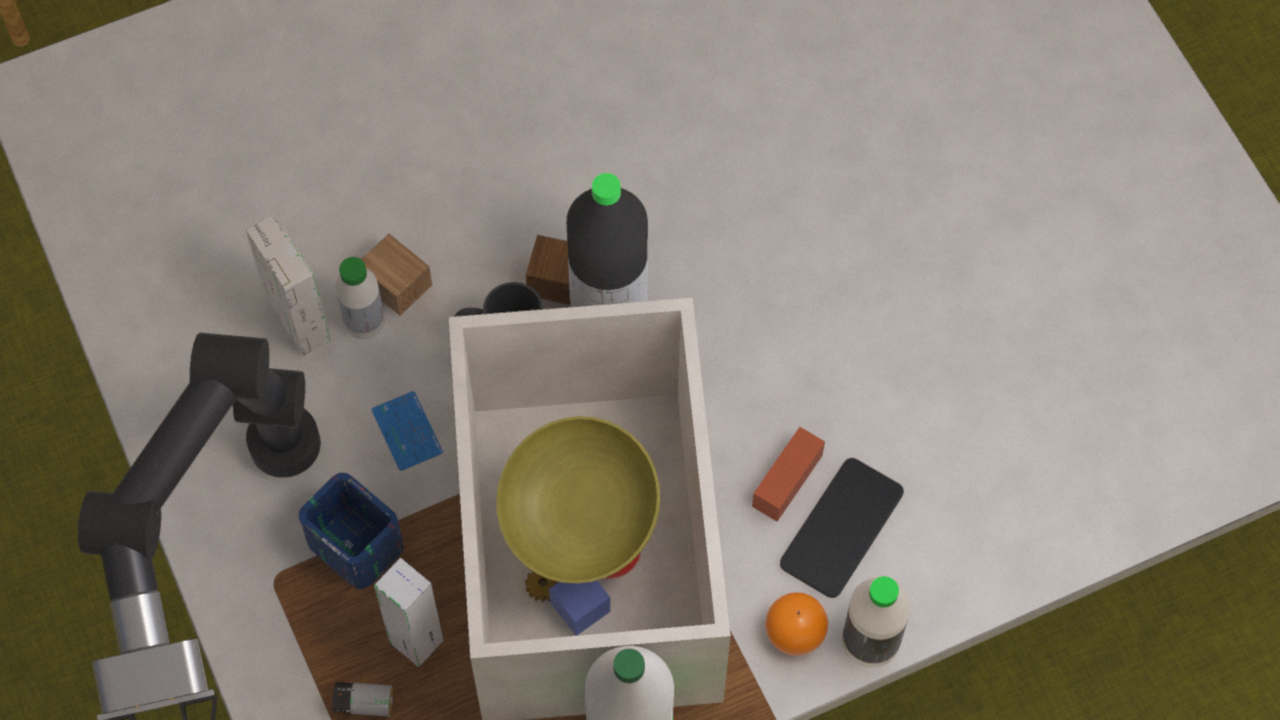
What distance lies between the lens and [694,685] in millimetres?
2583

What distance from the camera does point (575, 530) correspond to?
101.31 inches

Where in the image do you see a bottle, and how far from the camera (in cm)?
(359, 299), 274.5 cm

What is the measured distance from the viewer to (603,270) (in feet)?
8.67

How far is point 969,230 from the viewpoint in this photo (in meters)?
2.89

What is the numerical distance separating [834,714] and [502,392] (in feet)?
3.23

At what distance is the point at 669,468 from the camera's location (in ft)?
9.05

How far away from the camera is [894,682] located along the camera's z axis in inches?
138.57

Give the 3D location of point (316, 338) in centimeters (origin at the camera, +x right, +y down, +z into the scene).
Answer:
(-37.0, -2.5, 280.3)

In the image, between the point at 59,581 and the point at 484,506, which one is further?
the point at 59,581

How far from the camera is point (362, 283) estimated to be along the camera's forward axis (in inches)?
107.60

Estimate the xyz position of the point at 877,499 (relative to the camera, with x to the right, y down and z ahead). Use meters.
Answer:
(0.266, 0.156, 2.738)

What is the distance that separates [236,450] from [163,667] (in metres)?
0.45

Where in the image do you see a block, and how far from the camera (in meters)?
(549, 269), 2.810 meters

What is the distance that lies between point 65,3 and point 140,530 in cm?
185.9

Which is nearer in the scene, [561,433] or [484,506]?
[561,433]

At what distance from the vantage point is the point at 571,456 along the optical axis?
8.484 ft

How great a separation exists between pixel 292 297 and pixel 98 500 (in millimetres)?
395

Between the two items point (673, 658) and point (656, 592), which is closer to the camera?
point (673, 658)
